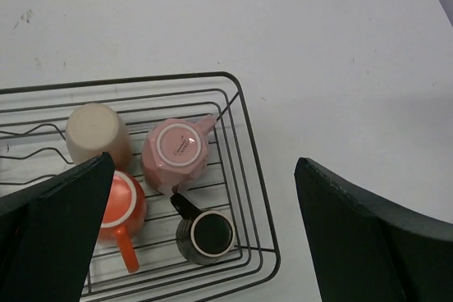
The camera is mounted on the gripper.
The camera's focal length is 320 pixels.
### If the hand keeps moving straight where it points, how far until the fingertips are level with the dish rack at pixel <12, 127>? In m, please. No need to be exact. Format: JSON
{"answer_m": 0.19}

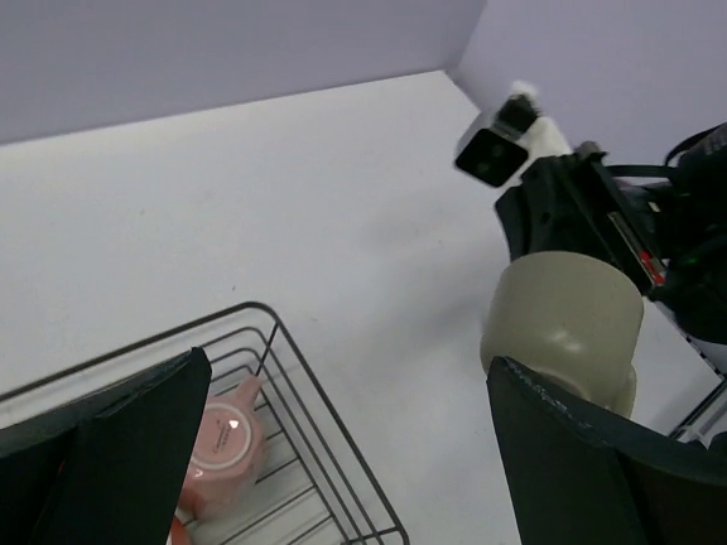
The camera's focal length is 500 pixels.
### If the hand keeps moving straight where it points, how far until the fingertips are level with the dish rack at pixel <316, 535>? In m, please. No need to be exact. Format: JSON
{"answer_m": 0.04}

